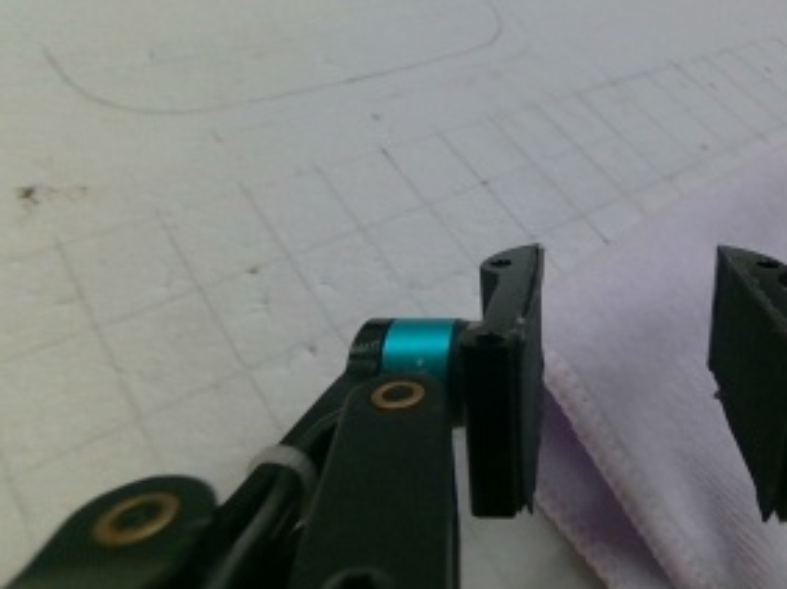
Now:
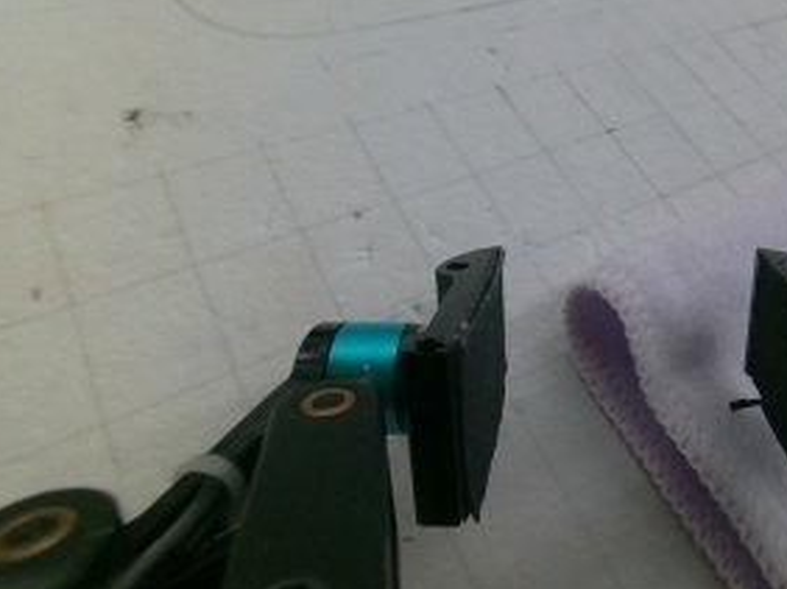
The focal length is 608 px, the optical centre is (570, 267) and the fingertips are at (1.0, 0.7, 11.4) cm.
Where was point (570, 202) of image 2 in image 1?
[450, 247]
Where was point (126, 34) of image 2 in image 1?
[16, 116]
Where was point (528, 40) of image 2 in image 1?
[410, 105]
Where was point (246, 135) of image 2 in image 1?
[143, 205]
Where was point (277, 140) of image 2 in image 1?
[173, 208]
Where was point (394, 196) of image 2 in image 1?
[288, 252]
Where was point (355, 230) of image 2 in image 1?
[252, 285]
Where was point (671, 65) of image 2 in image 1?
[539, 122]
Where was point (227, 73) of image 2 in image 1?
[122, 149]
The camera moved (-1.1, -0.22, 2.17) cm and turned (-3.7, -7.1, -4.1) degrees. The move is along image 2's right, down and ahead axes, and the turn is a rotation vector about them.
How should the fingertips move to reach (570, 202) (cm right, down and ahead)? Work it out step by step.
In image 1: (450, 247)
Lens distortion: small
Without the rotation = (450, 247) rotated by (3.7, 7.1, 4.1) degrees = (529, 202)
Shift in x = 529 − 570 = -41 px
Pixels from centre = 529 − 570 = -41 px
Depth = (focal length × move right − pixels from centre × move ahead) / shift = (608 × (-1.1) − (-41) × 2.17) / (-41) = (-668.8 − (-88.97)) / (-41) = -579.83 / (-41) = 14.1 cm
Right of the camera = (x − centre x) × depth / focal length = (570 − 570) × 14.1 / 608 = 0.0 cm
Down from the camera = (y − centre y) × depth / focal length = (202 − 267) × 14.1 / 608 = -1.5 cm
Offset = (right, down, depth) − fingertips = (0.0, -1.5, 14.1) − (1.0, 0.7, 11.4) = (-1.0, -2.2, 2.7) cm
Between the fingers? no
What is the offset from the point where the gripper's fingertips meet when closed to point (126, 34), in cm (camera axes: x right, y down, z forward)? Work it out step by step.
In image 1: (16, 116)
Lens distortion: small
Without the rotation = (16, 116) rotated by (3.7, 7.1, 4.1) degrees = (144, 56)
Shift in y = 56 − 34 = 22 px
Pixels from centre = 56 − 267 = -211 px
Depth = (focal length × move down − pixels from centre × move ahead) / shift = (608 × (-0.22) − (-211) × 2.17) / 22 = (-133.76 − (-457.87)) / 22 = 324.11 / 22 = 14.7 cm
Right of the camera = (x − centre x) × depth / focal length = (126 − 570) × 14.7 / 608 = -10.7 cm
Down from the camera = (y − centre y) × depth / focal length = (34 − 267) × 14.7 / 608 = -5.6 cm
Offset = (right, down, depth) − fingertips = (-10.7, -5.6, 14.7) − (1.0, 0.7, 11.4) = (-11.7, -6.3, 3.3) cm
Between the fingers? no
